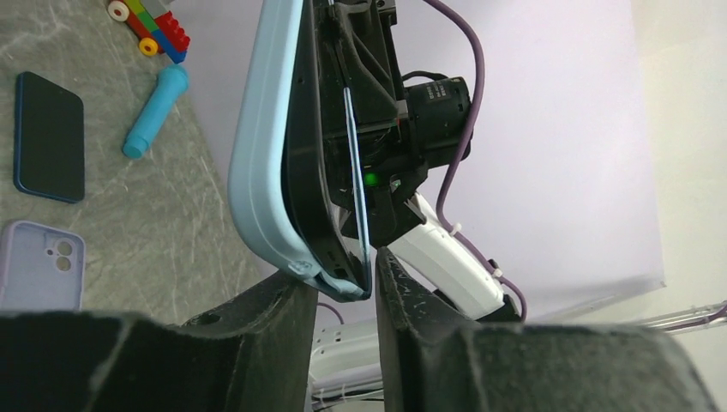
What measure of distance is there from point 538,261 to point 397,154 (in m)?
0.65

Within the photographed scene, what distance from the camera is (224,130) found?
2.571 ft

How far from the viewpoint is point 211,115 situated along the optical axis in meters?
0.78

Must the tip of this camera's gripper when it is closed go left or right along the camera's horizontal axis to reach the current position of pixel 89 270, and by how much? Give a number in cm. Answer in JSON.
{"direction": "left", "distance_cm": 31.1}

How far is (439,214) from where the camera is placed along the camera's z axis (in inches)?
15.34

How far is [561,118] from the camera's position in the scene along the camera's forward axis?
0.75m

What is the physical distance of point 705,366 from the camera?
912 millimetres

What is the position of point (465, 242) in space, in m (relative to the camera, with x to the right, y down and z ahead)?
(0.120, 0.040, 0.433)

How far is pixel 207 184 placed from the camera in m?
0.72

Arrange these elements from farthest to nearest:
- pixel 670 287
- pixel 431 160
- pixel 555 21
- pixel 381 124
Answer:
pixel 670 287 > pixel 555 21 > pixel 431 160 > pixel 381 124

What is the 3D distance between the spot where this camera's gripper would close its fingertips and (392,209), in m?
0.18

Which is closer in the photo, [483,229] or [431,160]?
[431,160]

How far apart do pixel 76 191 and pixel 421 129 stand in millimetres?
410

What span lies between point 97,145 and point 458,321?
56.7 cm

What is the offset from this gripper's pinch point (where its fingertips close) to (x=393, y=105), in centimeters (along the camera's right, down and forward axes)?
(2.3, -7.3, 4.9)

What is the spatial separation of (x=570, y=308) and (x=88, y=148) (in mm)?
985

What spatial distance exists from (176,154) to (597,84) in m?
0.82

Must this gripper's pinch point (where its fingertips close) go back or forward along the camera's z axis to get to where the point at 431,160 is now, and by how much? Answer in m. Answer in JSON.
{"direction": "forward", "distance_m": 0.171}

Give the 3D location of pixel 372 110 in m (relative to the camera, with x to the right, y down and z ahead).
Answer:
(0.005, -0.053, 0.199)

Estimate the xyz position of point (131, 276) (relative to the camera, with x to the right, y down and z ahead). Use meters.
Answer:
(-0.301, 0.089, 0.478)

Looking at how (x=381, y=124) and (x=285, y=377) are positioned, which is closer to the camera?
(x=285, y=377)

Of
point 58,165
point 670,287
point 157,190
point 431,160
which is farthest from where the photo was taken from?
point 670,287

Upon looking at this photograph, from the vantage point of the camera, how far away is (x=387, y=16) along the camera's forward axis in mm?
242

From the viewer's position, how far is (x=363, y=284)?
0.373ft

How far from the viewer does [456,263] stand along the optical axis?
0.40 m

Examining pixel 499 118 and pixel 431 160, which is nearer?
pixel 431 160

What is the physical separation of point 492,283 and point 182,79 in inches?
24.09
